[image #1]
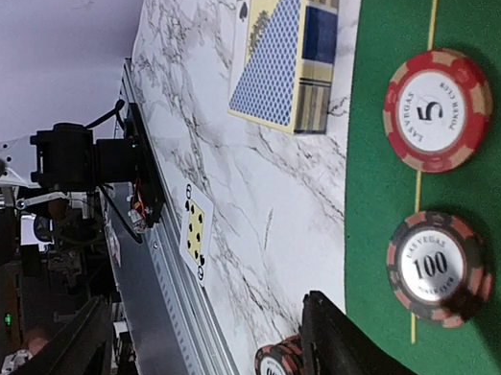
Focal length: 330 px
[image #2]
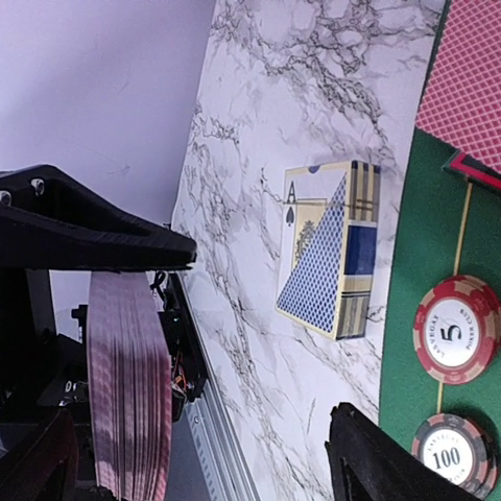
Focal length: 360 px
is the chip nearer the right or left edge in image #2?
Right.
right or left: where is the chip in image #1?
Right.
